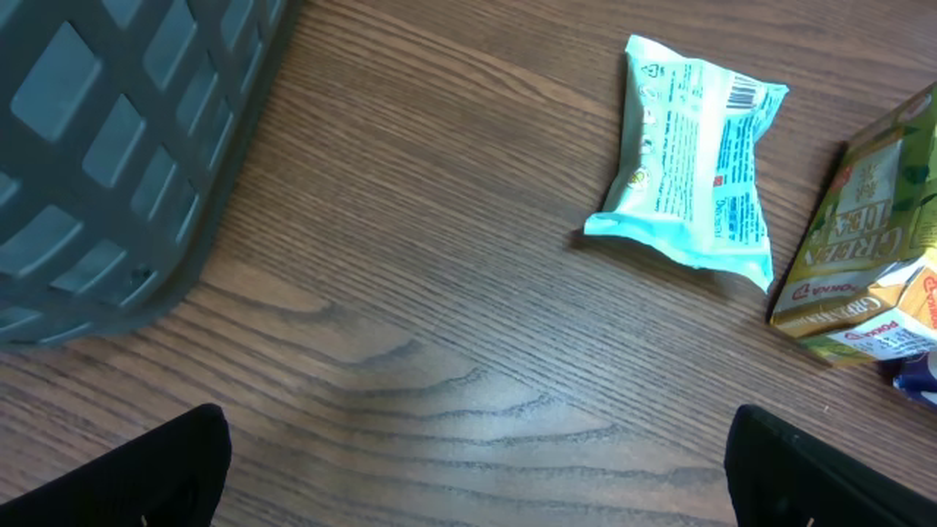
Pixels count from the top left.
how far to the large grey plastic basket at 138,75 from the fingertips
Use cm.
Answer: 12.2 centimeters
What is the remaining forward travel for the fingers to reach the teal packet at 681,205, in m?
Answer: 0.131 meters
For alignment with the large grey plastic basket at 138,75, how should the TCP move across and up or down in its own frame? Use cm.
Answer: 8.6 centimeters to the left, 6.3 centimeters up
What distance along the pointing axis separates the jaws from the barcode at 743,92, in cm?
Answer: 18.5 centimeters
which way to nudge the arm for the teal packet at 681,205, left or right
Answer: right
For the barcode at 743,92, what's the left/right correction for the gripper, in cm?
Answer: 13.9 centimeters to the right
